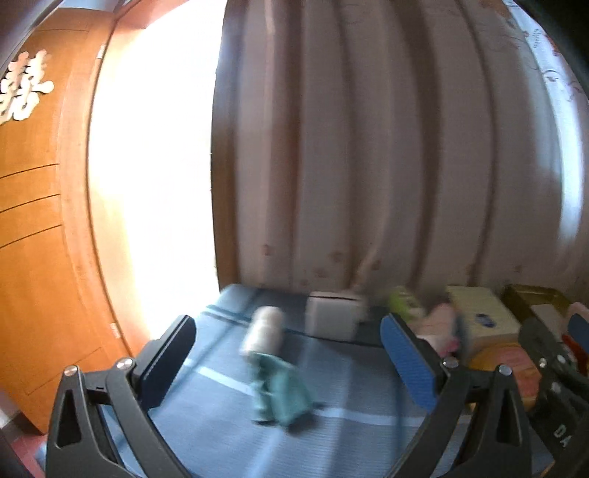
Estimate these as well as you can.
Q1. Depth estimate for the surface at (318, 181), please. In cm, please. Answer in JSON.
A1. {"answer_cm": 27.8}

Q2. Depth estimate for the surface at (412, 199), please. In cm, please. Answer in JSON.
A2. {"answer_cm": 25.4}

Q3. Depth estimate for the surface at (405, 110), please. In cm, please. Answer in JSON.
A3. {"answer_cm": 20.6}

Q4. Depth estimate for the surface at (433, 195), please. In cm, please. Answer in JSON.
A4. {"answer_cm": 25.3}

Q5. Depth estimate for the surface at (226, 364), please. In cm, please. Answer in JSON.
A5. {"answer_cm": 21.2}

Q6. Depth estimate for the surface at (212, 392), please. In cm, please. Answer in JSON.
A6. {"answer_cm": 17.4}

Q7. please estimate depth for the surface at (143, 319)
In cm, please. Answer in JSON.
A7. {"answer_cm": 102.2}

